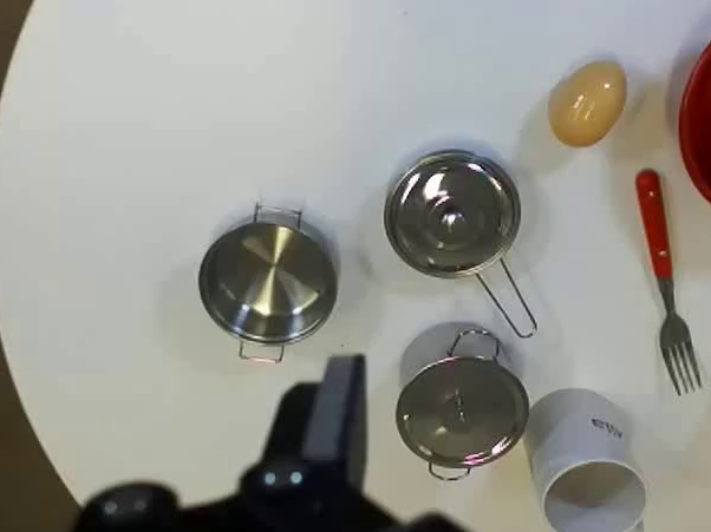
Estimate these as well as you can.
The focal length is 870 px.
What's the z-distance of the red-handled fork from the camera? About 654 mm.
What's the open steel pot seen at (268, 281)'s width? About 102 mm.
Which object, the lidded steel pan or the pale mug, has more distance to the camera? The pale mug.
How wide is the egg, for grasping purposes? About 64 mm.
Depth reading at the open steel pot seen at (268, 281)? About 655 mm.
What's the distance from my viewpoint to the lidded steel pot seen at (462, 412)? About 659 mm.
